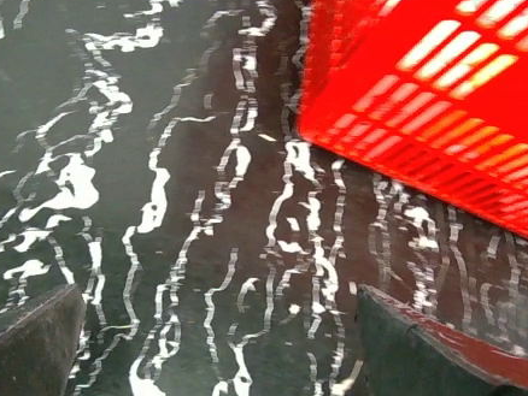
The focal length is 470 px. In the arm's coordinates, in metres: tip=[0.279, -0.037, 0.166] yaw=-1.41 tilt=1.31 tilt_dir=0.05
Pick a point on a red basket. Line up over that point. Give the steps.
Red basket: at (456, 70)
Going straight down, the gripper lands at: (113, 364)
Offset right in the picture ≈ 0.163 m
Offset up in the picture ≈ 0.170 m
Picture right, in the arm's axes = (cos(yaw), sin(yaw)) = (cos(-1.41), sin(-1.41)) = (0.160, -0.987)
Picture up, in the arm's axes = (-sin(yaw), cos(yaw)) = (0.987, 0.160)
Move = offset right · picture right + offset up · picture up = 0.163 · (0.160, -0.987) + 0.170 · (0.987, 0.160) = (0.194, -0.134) m
Target = tip + move = (0.279, -0.037) + (0.194, -0.134) = (0.473, -0.171) m
Length of the move = √(0.194² + (-0.134)²) = 0.236 m
Lined up before moving (within 0.02 m)? 0.236 ≥ 0.02, so no
